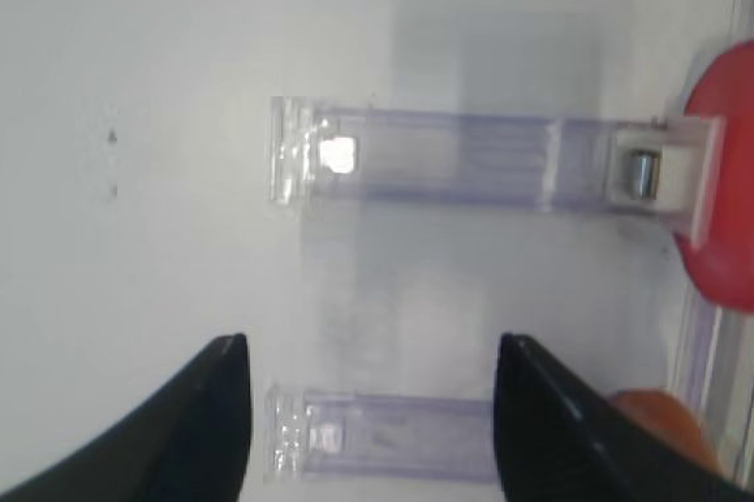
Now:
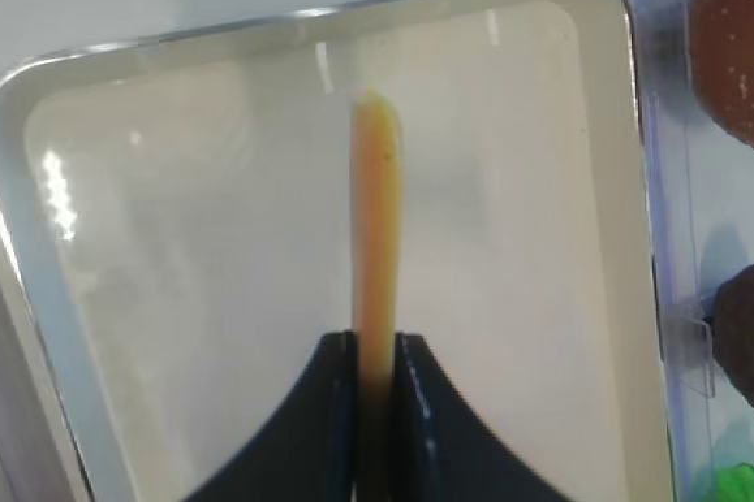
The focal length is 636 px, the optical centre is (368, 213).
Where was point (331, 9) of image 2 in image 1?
out of view
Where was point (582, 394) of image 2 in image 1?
out of view
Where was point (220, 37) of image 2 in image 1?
out of view
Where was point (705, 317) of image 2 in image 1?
out of view
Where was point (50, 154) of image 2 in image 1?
out of view
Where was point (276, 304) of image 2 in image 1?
out of view
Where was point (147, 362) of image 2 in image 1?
out of view
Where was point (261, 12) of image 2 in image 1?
out of view
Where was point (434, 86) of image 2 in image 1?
out of view
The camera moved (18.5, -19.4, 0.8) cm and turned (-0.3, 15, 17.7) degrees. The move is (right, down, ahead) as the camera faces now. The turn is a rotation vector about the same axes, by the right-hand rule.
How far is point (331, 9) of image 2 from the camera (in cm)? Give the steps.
Match in image 1: out of view, so can't triangulate
Depth by eye ≈ 24.7 cm
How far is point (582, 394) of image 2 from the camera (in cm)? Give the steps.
Match in image 1: out of view, so can't triangulate
Depth by eye ≈ 31.6 cm
